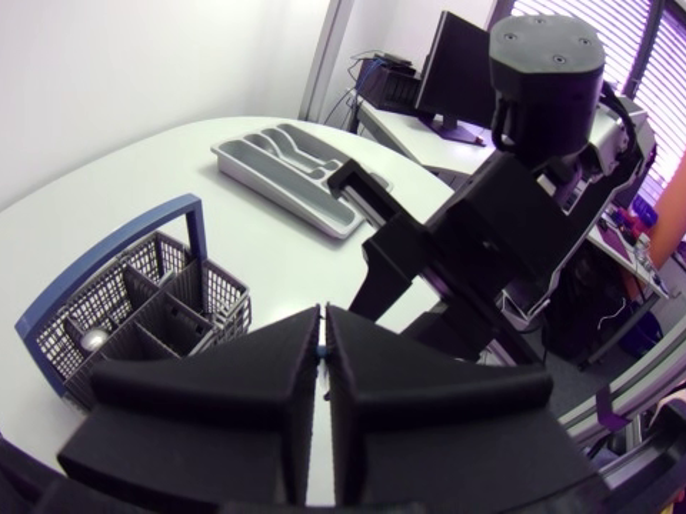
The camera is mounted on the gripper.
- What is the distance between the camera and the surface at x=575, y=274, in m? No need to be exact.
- ~1.71 m.
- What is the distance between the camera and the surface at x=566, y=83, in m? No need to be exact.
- ~0.09 m.
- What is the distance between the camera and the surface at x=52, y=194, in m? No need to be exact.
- ~0.46 m.
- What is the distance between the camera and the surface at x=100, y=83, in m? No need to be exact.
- ~0.49 m.
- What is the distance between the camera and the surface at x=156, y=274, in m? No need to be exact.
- ~0.38 m.
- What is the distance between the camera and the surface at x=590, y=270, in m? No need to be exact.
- ~1.59 m.
